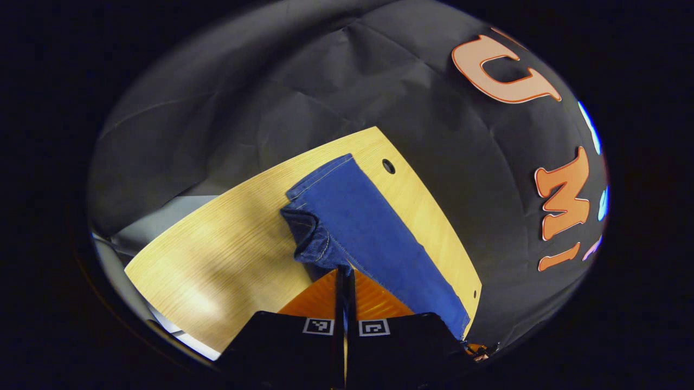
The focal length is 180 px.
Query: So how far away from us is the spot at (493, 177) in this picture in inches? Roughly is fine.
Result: 17 in
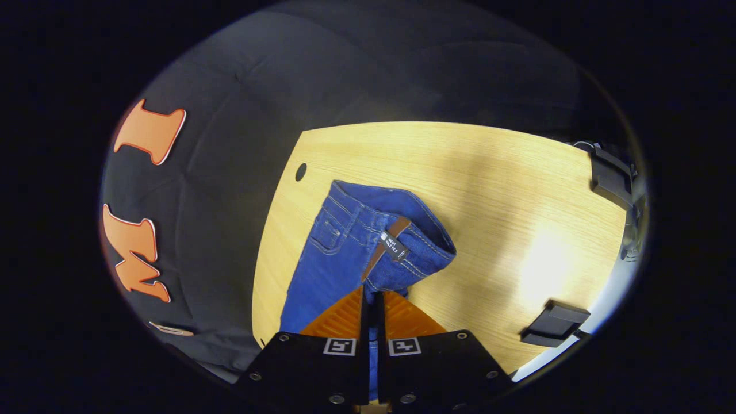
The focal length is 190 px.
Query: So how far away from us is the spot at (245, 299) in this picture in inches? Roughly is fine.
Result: 22 in
